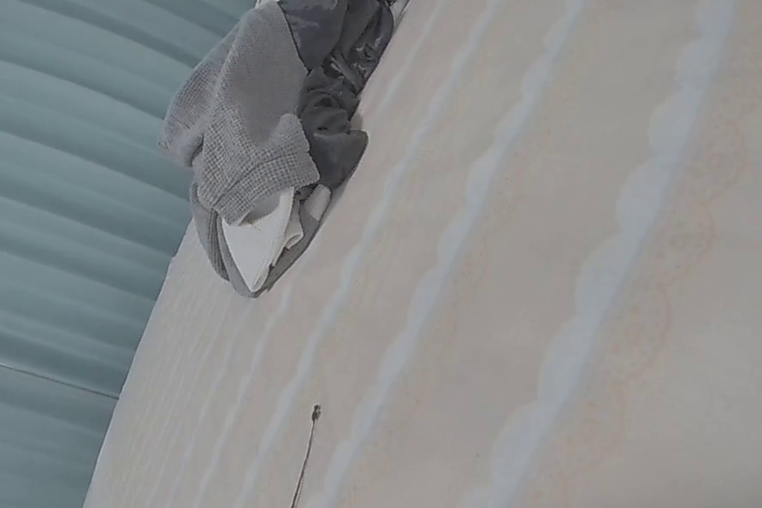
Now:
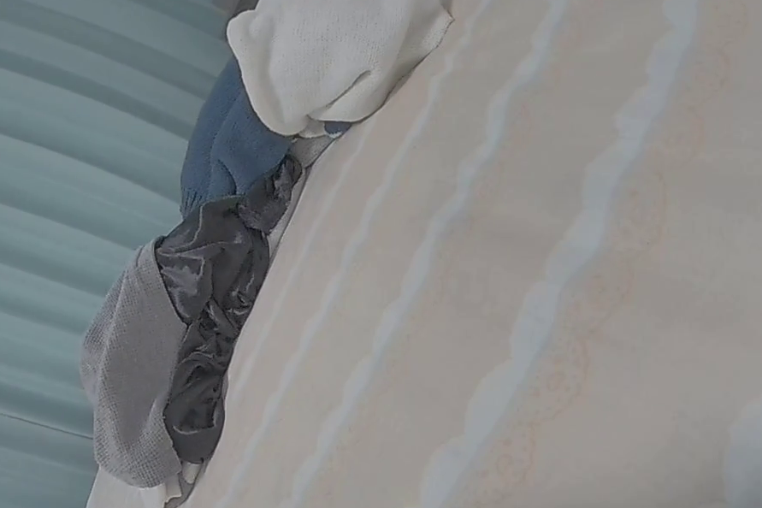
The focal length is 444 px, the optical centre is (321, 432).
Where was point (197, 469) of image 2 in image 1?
[327, 200]
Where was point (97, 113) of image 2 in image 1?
[123, 50]
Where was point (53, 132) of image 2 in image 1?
[77, 68]
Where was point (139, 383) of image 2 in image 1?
[265, 97]
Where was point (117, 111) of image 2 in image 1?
[144, 49]
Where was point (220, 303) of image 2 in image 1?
[345, 55]
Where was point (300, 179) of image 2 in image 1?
out of view
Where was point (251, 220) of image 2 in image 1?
out of view
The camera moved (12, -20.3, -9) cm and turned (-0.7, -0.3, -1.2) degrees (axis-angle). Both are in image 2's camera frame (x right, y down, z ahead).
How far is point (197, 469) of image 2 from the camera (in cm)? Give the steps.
In image 1: (327, 200)
Lens distortion: too large to triangulate
Estimated depth ≈ 38.5 cm
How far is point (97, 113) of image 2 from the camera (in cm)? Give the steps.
In image 1: (123, 50)
Lens distortion: too large to triangulate
Estimated depth ≈ 110.3 cm
